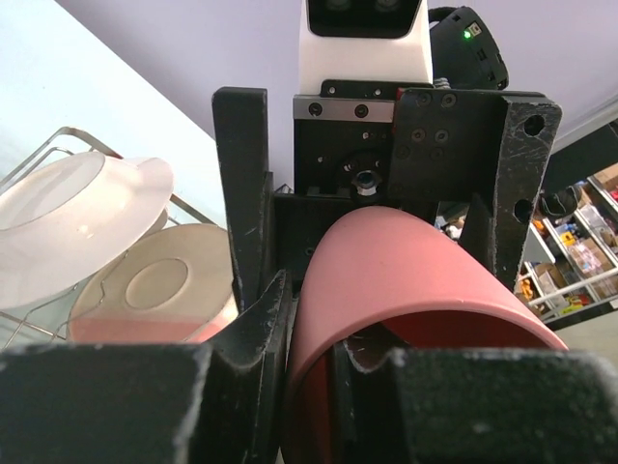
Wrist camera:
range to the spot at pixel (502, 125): 0.152 meters
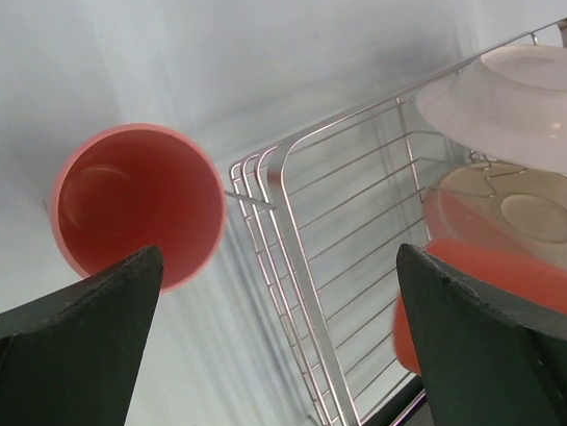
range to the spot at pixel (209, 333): 0.321 meters
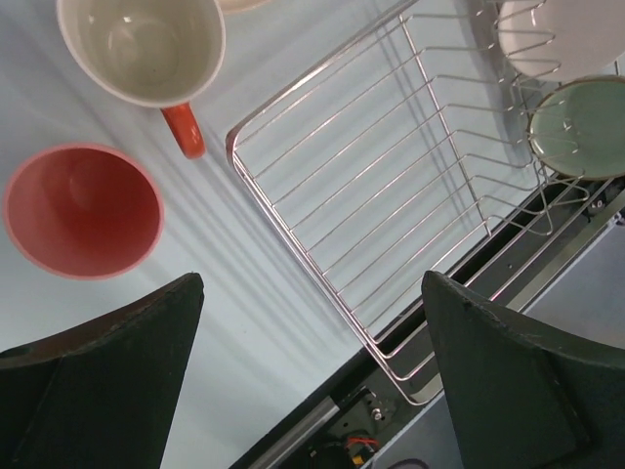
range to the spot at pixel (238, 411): 0.410 meters
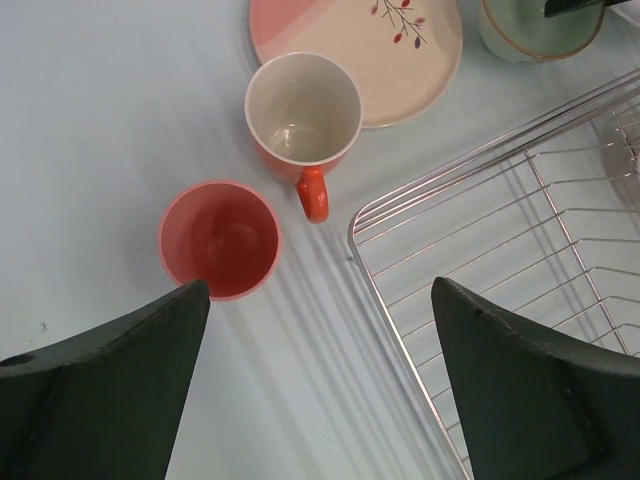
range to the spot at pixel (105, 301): 0.333 meters
